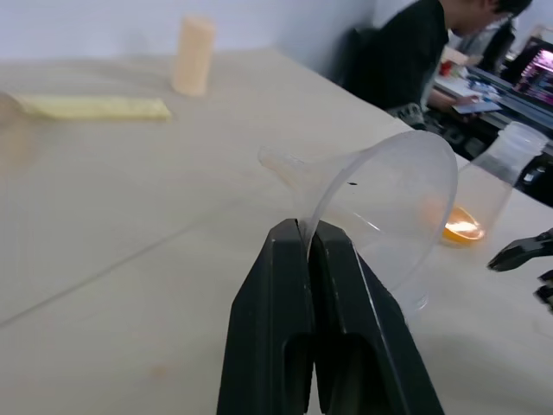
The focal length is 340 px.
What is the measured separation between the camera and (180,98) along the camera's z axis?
51.7 cm

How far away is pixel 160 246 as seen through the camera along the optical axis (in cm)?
30.6

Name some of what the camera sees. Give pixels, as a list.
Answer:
- person (414, 60)
- funnel (389, 194)

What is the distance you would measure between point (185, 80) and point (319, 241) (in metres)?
0.518

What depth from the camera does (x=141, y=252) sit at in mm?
296

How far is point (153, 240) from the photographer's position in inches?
12.19

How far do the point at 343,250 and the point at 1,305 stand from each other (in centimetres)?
26.4

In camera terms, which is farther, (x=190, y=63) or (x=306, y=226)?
(x=190, y=63)

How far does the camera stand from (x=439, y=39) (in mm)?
926

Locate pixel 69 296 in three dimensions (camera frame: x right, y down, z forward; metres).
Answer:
(-0.152, 0.066, 0.248)

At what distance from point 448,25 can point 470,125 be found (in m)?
0.290

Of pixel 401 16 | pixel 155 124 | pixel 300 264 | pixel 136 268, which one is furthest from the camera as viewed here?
pixel 401 16

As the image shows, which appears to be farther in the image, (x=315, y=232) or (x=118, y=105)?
(x=118, y=105)

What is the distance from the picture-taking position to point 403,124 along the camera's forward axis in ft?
2.622

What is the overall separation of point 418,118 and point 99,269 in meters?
0.846

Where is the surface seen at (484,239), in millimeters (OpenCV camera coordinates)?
(280, 43, 447)

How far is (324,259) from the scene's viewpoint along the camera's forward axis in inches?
2.77

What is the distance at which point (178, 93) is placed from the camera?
52.7 cm
